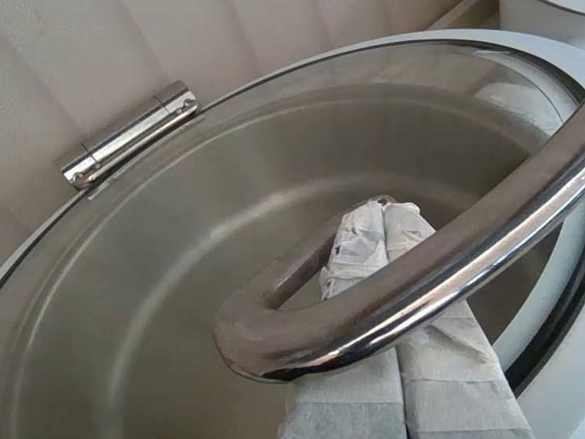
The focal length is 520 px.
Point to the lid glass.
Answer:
(149, 292)

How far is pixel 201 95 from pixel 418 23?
0.828ft

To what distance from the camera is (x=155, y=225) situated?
14.17 inches

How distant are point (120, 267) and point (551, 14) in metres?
0.344

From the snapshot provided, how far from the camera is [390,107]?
30.9cm

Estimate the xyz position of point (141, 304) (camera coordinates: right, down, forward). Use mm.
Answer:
(-98, 56, 345)

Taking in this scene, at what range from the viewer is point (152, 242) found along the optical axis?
0.358 m

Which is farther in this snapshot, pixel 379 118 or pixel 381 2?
pixel 381 2

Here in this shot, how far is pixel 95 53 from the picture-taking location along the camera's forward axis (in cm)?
39.1

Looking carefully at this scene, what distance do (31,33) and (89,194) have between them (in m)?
0.110

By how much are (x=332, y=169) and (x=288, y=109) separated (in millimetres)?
49

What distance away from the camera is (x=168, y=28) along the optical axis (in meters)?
0.412

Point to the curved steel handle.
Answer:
(466,252)

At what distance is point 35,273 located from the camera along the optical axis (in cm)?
30.3

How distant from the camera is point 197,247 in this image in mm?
373

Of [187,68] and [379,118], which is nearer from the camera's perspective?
[379,118]

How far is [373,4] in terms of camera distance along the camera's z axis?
0.509 meters

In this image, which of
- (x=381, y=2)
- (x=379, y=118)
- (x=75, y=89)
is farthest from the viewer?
(x=381, y=2)

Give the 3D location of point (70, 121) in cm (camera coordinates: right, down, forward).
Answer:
(-16.2, -7.2, 40.1)
